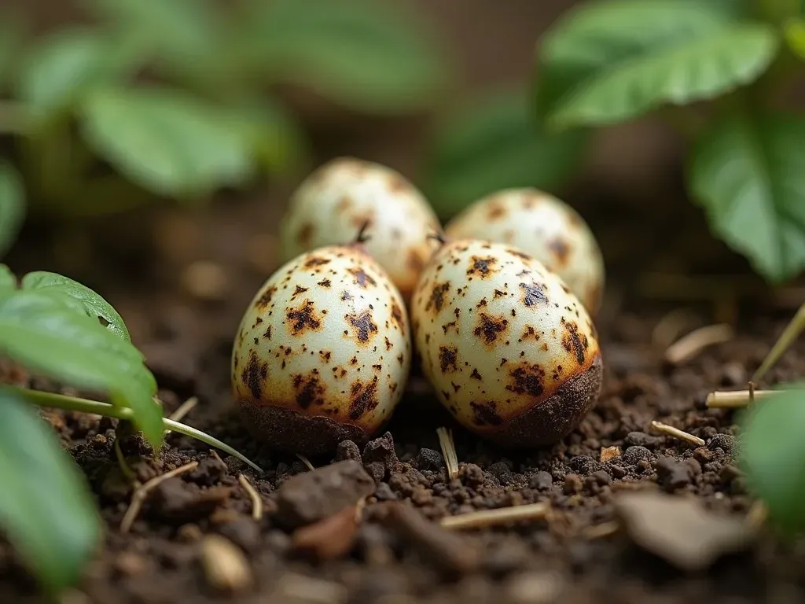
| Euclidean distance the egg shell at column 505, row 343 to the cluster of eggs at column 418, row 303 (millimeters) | 19 |
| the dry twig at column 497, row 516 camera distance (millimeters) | 181 |
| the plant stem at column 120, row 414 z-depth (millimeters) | 189 |
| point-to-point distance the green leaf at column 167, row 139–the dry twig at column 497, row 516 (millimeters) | 121 |
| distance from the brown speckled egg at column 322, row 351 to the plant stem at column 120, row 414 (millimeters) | 31 |
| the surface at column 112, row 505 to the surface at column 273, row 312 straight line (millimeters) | 37 |
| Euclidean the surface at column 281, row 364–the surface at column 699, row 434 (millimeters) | 66 |
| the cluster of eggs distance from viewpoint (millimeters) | 207 |
